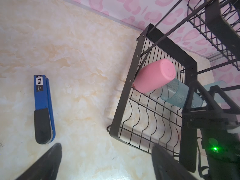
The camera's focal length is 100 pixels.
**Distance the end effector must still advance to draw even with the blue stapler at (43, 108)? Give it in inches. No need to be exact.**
About 5 inches

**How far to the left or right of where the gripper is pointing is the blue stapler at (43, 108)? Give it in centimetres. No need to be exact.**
Left: 13 centimetres

